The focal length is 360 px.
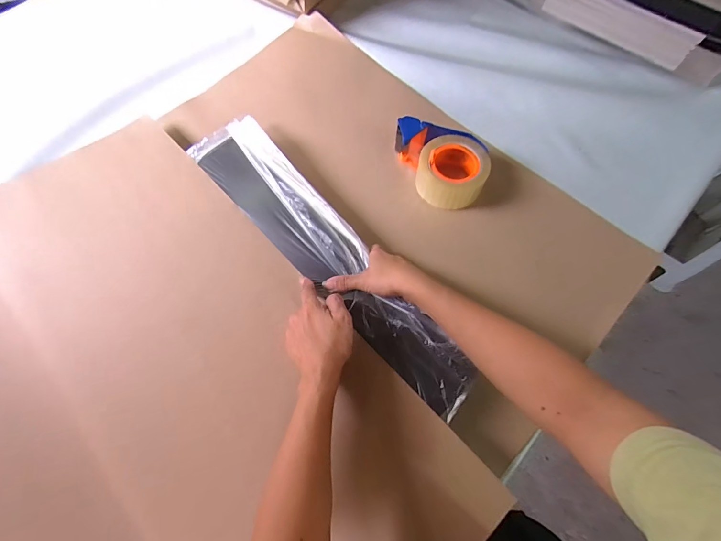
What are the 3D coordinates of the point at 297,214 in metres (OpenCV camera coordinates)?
(-0.089, -0.079, 0.501)

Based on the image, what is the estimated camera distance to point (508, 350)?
1.074ft

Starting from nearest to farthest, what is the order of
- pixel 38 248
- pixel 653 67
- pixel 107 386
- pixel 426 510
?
pixel 426 510
pixel 107 386
pixel 38 248
pixel 653 67

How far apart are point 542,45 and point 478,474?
0.72 meters

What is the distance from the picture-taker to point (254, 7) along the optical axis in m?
0.74

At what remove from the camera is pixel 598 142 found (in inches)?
22.81

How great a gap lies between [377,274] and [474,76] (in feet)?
1.44

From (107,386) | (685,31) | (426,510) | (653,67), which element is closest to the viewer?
(426,510)

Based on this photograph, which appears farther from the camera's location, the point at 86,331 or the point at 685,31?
the point at 685,31

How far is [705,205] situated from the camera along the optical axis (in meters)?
1.41

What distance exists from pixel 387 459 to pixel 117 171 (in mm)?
552

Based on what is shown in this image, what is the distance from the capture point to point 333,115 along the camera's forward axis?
0.61 meters

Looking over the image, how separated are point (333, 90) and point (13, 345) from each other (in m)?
0.60

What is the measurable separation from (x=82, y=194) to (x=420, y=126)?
51.2 centimetres

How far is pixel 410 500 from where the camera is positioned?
36.7 centimetres

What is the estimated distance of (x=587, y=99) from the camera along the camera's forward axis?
58.6 cm

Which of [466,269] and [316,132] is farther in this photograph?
[316,132]

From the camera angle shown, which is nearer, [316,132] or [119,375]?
[119,375]

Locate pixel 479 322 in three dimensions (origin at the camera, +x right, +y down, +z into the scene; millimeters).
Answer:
(116, 51, 348)

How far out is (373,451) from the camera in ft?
1.28

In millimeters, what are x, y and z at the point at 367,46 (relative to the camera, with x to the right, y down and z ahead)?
(13, -424, 673)

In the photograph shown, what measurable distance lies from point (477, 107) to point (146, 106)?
0.59 meters

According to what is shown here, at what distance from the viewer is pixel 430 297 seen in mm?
385
